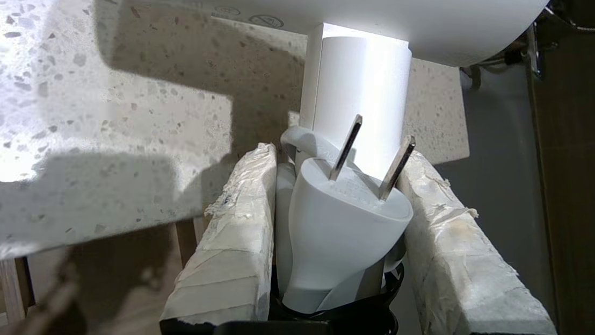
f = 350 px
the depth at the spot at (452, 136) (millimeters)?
299 mm
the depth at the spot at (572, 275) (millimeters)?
836 mm
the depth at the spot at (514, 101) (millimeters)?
816 mm
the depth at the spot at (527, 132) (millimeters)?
837 mm
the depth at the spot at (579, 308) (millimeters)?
836 mm
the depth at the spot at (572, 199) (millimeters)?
813 mm
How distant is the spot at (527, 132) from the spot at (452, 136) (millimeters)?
696 mm
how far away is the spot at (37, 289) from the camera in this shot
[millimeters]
554 mm
